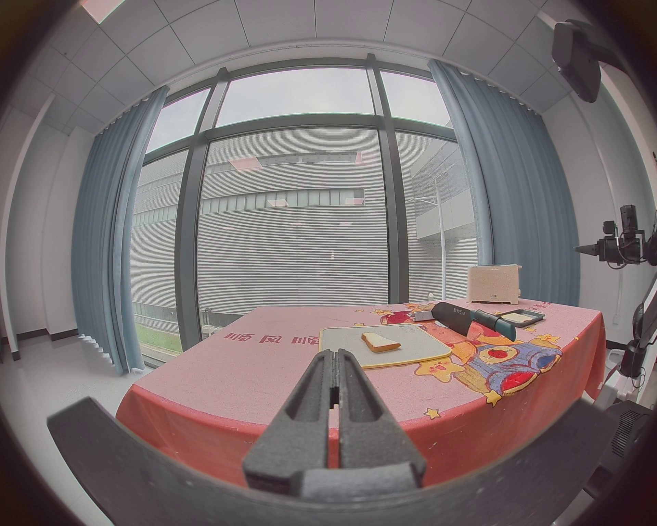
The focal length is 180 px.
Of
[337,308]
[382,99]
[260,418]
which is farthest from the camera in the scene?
[382,99]

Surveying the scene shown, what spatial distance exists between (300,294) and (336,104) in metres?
1.455

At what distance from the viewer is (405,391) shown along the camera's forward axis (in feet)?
0.670

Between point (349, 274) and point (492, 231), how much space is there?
0.997m

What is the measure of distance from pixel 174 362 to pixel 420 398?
40.6 centimetres

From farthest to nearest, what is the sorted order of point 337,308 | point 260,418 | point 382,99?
1. point 382,99
2. point 337,308
3. point 260,418

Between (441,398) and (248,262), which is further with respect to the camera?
(248,262)

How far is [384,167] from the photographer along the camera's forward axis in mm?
1107

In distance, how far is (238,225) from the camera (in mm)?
1127

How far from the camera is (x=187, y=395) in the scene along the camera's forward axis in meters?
0.172

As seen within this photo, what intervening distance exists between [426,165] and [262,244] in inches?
50.26

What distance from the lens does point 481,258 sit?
96.3 centimetres

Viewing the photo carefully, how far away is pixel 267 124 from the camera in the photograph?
1111 millimetres

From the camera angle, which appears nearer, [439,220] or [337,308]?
[337,308]

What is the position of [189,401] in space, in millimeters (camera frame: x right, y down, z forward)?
(-184, 182, 161)

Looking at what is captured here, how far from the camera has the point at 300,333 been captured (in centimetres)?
44.3

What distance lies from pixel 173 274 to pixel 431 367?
5.229ft

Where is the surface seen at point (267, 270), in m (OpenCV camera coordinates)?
(-0.391, 0.047, 1.114)

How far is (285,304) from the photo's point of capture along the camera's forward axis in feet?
3.631

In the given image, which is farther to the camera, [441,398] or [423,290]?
[423,290]

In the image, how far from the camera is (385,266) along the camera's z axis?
110.2 centimetres

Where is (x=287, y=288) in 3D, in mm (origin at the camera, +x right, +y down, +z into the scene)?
(-258, 160, 1109)

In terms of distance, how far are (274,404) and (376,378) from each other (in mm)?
153
